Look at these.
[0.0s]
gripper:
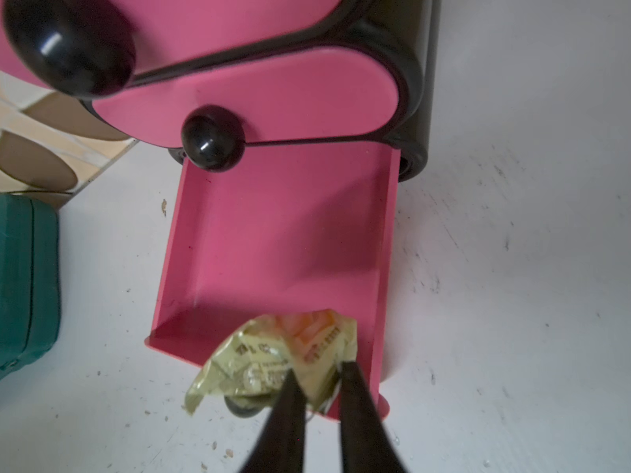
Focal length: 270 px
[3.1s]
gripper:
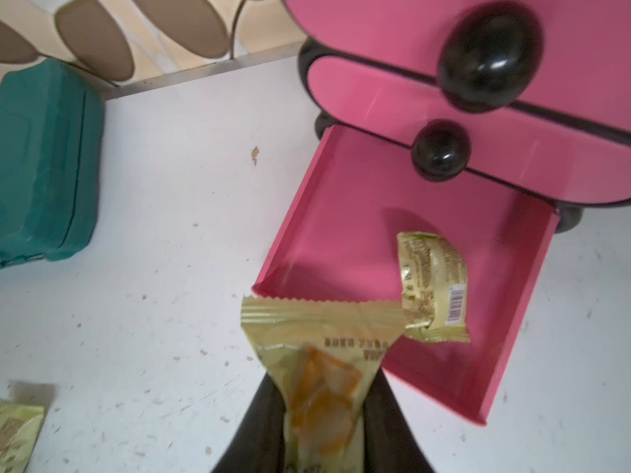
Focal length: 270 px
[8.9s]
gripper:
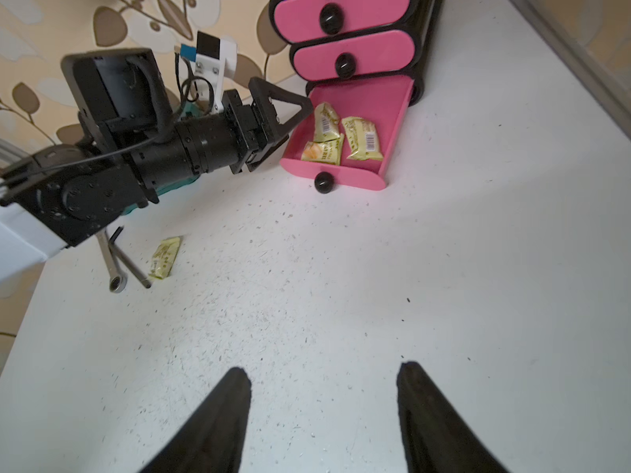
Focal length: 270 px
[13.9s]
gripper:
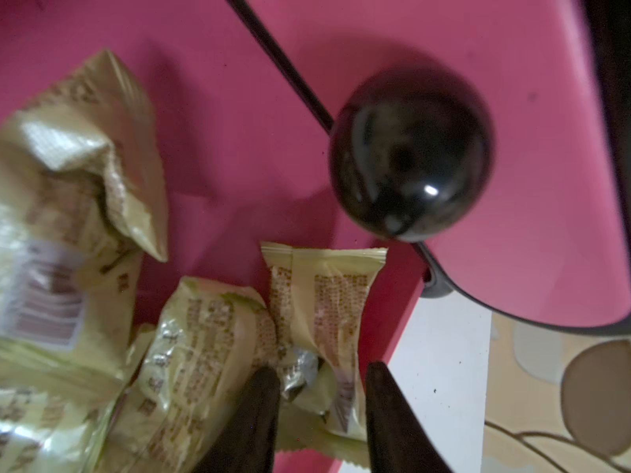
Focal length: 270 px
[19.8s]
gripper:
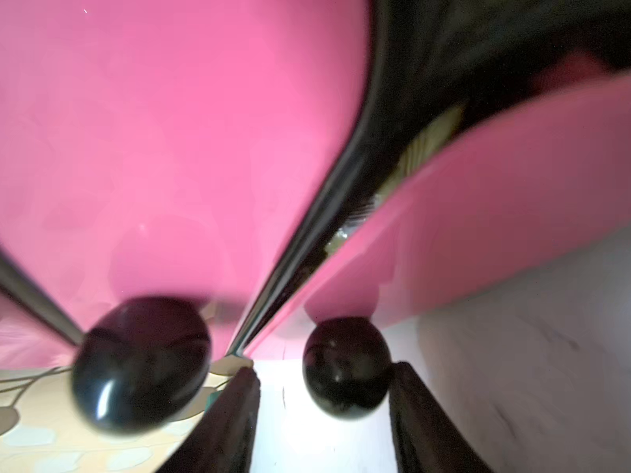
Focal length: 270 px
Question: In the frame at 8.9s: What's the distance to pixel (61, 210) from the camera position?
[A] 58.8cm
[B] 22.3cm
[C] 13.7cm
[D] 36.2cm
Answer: B

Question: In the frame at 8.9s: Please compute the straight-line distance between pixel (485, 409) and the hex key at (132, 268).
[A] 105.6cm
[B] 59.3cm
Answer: B

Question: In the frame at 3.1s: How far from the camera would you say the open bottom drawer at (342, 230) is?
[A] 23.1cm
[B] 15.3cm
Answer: A

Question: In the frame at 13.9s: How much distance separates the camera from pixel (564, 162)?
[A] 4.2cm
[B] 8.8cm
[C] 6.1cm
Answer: C

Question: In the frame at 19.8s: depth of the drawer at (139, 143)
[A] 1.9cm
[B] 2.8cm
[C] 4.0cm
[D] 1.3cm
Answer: C

